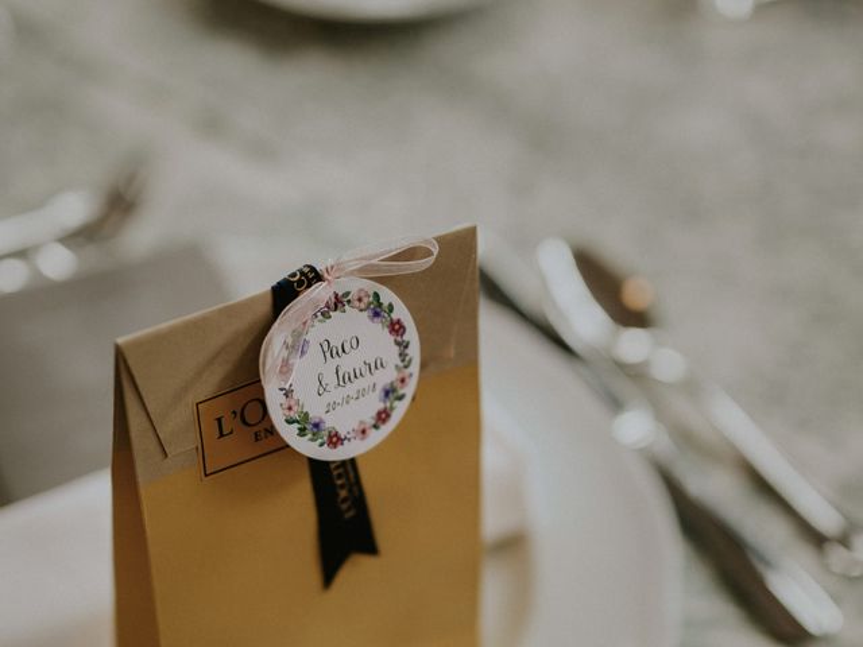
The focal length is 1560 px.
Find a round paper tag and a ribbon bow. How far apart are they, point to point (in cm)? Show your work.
Round paper tag: at (348, 374), depth: about 38.0 cm
Ribbon bow: at (320, 294), depth: about 36.5 cm
Difference in the image plane: about 2.0 cm
Depth difference = 38.0 - 36.5 = 1.5 cm
Total distance = sqrt(difference in the image plane^2 + depth difference^2) = sqrt(2.0^2 + 1.5^2) = 2.5 cm
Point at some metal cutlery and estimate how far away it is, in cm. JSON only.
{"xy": [649, 436], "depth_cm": 54.8}
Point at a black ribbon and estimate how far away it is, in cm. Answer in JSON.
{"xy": [331, 475], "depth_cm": 39.9}
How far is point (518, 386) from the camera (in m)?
0.53
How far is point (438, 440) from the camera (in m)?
0.42
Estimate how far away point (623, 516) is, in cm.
48.8
